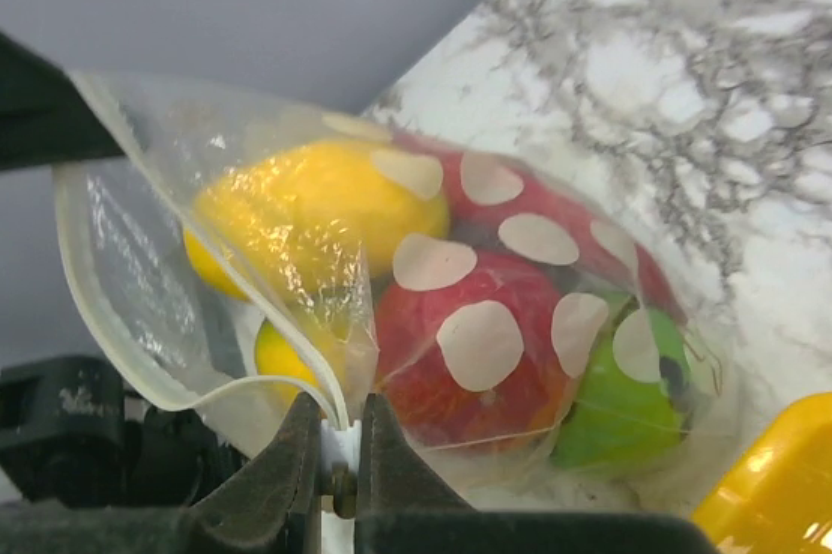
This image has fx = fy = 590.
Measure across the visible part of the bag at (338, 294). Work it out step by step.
True size ≈ 30.1 cm
Edges: (58, 230), (733, 385)
Size in pixels = √((733 - 58)² + (385 - 230)²) = 693 px
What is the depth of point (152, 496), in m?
0.41
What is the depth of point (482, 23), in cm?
50.5
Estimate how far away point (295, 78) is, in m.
0.57
